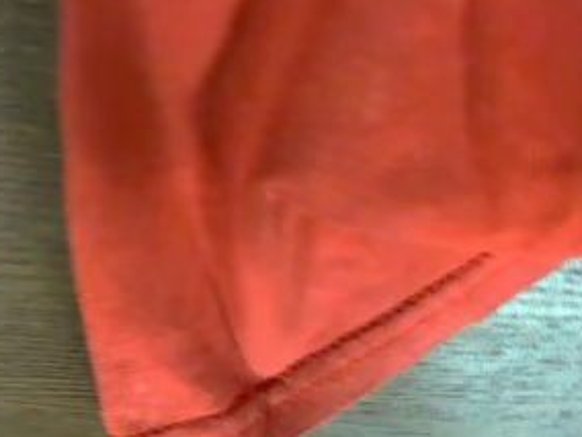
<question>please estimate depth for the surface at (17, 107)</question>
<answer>116 mm</answer>
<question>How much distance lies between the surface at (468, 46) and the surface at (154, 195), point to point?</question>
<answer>60 mm</answer>
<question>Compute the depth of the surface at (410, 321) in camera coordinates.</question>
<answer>142 mm</answer>
